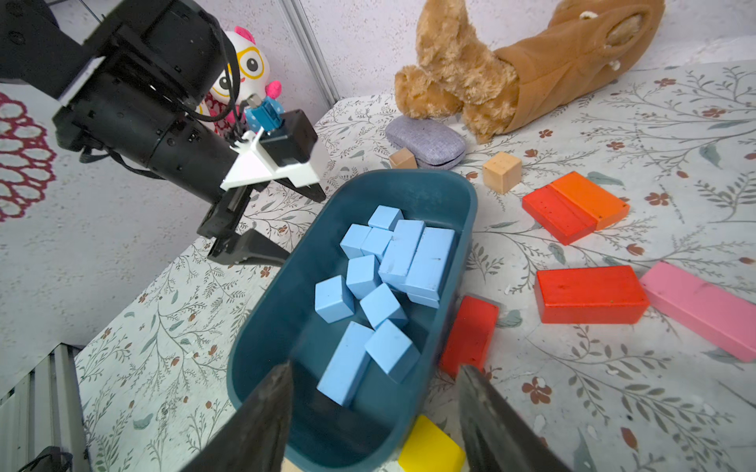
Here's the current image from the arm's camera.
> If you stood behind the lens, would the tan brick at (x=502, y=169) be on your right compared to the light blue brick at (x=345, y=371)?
Yes.
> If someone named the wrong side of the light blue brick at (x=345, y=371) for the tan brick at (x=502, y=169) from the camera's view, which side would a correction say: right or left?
Right.
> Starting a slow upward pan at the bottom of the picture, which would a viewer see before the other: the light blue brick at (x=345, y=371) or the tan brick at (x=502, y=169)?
The light blue brick.
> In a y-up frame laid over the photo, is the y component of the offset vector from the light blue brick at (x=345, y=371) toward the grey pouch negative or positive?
Positive.
